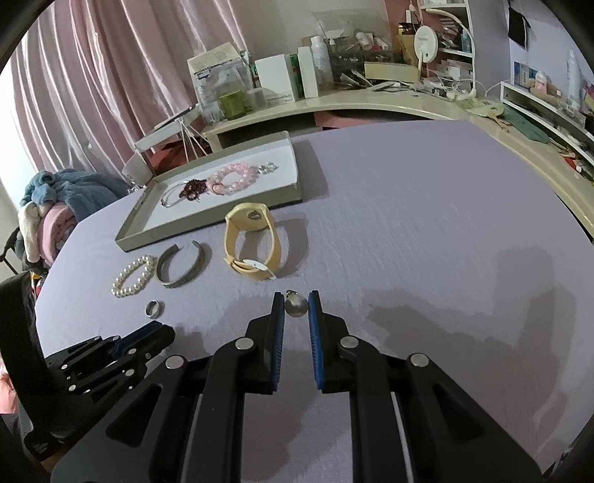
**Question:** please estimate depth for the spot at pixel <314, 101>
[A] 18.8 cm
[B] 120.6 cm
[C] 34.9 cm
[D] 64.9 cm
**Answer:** [D] 64.9 cm

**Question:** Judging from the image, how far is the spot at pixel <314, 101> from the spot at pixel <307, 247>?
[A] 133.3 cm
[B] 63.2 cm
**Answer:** [B] 63.2 cm

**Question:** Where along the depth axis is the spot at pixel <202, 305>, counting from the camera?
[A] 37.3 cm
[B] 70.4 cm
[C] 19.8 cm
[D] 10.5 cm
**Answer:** [C] 19.8 cm

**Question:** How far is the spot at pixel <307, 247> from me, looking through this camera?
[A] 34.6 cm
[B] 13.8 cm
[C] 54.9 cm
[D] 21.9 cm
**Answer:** [D] 21.9 cm

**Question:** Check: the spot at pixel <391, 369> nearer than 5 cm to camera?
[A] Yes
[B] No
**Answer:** [B] No

